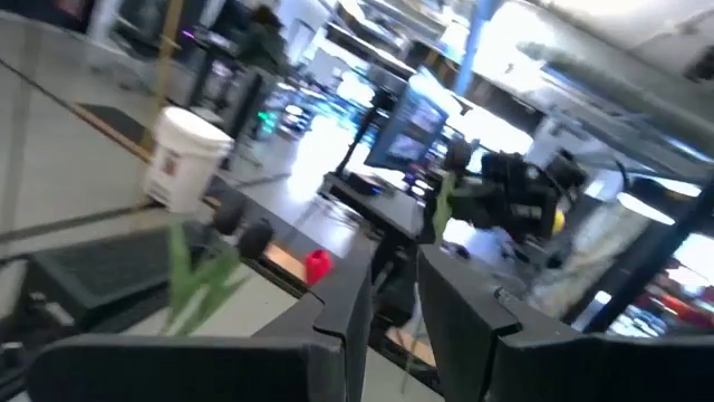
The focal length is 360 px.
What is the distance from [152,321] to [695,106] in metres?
4.929

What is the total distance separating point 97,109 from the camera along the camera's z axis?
3185 mm

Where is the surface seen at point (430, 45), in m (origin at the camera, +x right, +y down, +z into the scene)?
(0.992, -2.254, 5.093)

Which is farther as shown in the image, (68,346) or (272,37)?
(272,37)

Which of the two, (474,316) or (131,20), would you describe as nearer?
(474,316)

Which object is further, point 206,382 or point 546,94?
point 546,94

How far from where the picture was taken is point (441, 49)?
5082 millimetres

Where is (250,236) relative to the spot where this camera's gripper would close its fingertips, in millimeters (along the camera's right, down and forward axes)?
(-122, 13, 260)

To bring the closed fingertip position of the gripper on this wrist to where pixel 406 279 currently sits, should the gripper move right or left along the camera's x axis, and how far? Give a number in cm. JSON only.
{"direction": "right", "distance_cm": 9.7}

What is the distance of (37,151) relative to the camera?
2267 mm

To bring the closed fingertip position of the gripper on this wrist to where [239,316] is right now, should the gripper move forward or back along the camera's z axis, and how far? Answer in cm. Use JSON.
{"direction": "forward", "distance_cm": 58.4}

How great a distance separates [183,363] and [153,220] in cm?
258.5

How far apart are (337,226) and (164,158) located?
6.099ft

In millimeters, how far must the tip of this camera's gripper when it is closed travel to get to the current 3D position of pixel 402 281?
734

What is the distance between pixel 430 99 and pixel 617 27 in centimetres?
332.3

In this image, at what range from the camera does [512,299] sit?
0.070 m

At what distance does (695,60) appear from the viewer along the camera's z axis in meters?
3.321

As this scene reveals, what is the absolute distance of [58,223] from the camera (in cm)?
184.7

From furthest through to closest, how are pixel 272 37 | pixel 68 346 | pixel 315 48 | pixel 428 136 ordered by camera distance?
pixel 315 48, pixel 272 37, pixel 428 136, pixel 68 346

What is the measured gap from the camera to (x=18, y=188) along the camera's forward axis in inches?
75.45

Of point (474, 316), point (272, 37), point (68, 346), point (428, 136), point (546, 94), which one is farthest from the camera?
point (546, 94)

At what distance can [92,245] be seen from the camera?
41.30 inches

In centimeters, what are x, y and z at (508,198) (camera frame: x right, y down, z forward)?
(19.9, -0.9, 48.5)

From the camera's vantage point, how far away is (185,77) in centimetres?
495.0

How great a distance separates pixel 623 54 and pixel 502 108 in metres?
1.536

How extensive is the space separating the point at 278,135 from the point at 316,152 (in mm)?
634

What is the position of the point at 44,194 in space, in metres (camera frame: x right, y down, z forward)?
(-1.739, -0.054, 1.968)
